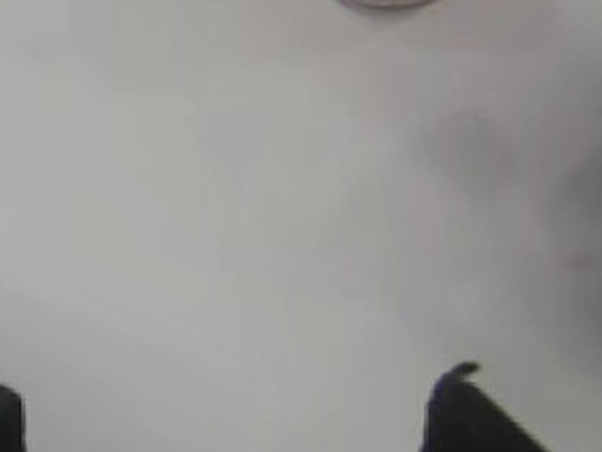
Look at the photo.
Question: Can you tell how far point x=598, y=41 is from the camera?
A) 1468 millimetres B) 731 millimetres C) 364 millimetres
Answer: C

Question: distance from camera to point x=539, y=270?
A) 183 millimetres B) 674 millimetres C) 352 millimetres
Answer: C

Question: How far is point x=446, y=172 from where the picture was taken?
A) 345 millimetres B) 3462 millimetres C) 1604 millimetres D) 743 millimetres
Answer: A

